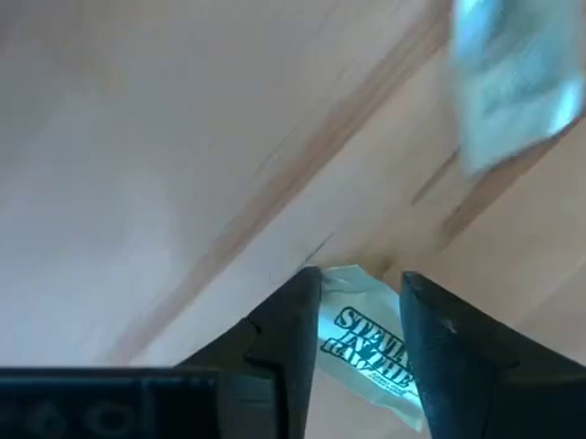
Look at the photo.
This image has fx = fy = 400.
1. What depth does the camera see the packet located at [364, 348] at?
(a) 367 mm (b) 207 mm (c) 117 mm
(c)
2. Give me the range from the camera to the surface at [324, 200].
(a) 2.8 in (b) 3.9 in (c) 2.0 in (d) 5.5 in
(b)
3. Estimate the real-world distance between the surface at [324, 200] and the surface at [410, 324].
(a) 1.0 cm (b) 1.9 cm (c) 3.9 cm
(c)
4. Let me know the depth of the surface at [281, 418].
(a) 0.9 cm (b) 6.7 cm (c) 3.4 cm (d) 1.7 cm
(b)
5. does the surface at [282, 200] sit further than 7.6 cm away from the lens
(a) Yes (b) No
(a)
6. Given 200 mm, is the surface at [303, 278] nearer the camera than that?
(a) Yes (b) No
(a)
